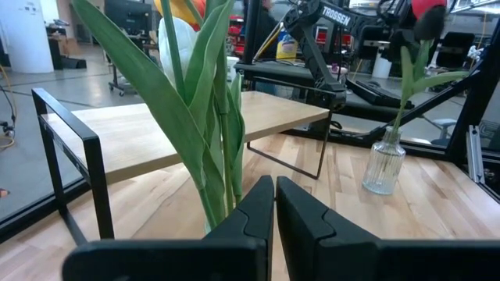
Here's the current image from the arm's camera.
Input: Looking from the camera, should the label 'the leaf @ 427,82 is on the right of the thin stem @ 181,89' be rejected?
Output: No
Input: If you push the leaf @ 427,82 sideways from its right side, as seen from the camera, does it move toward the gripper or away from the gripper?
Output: Toward the gripper
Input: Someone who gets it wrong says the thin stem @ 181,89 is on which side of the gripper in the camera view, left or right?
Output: Right
